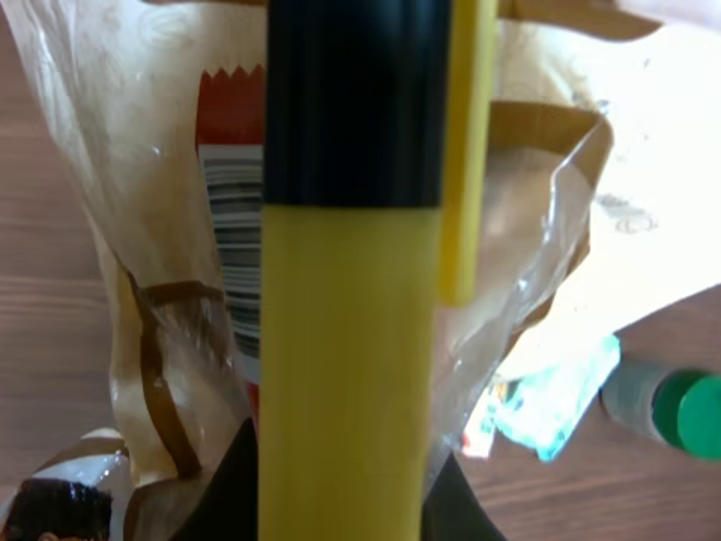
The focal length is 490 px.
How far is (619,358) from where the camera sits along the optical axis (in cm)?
47.0

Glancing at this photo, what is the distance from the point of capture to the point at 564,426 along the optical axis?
17.10 inches

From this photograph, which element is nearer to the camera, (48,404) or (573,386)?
(48,404)

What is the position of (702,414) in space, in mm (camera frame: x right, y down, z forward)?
(261, 110, 392)

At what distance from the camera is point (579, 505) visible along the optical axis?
18.37 inches

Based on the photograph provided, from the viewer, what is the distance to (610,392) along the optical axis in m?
0.451

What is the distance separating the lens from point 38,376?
0.351 m

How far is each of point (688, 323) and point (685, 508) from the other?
0.591ft

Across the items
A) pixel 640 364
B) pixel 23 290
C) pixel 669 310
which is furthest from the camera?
pixel 669 310

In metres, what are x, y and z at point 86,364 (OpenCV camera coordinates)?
(-0.212, 0.073, 0.360)

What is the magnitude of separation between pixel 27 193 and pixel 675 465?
24.44 inches

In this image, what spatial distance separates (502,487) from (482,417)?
98 mm

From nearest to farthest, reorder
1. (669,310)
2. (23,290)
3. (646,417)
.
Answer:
(23,290)
(646,417)
(669,310)

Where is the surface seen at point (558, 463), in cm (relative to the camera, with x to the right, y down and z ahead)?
(18.0, 17.7, 46.0)

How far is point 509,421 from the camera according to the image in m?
0.430

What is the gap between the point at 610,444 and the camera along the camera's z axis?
18.60 inches

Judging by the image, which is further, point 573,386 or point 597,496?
point 597,496

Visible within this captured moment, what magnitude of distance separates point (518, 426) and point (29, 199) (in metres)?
0.437

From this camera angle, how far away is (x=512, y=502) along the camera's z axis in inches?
17.73

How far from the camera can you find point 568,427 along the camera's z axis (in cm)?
43.5

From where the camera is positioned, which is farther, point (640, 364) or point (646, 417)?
point (640, 364)

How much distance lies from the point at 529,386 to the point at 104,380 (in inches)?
13.73

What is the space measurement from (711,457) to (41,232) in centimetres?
54.1
